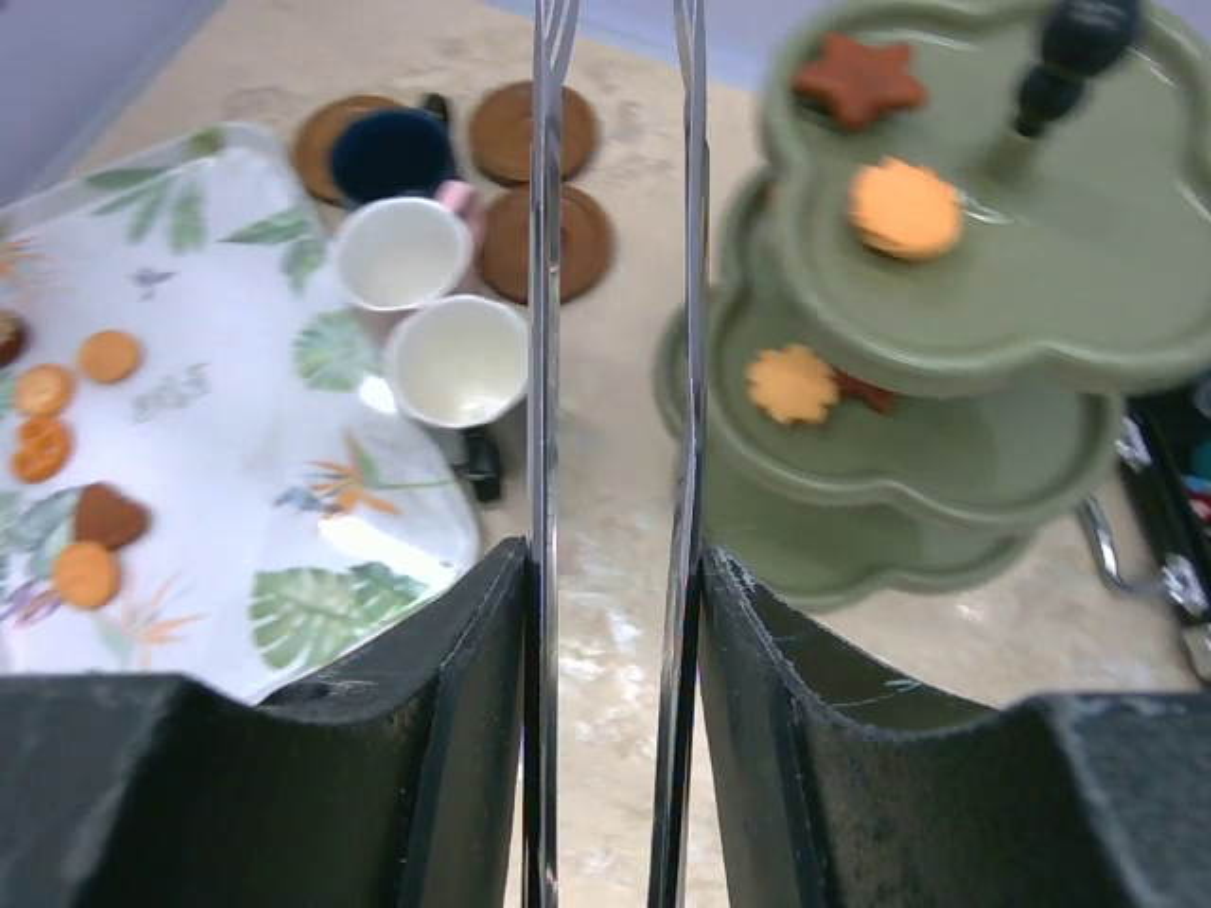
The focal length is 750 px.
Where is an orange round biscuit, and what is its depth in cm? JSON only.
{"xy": [86, 576], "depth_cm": 46.9}
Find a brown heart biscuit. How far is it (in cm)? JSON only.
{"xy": [110, 521], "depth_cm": 48.2}
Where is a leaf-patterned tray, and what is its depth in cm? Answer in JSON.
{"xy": [313, 519], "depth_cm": 49.3}
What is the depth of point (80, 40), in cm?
63.2
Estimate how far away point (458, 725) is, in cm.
7.8
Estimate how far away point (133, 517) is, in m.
0.484
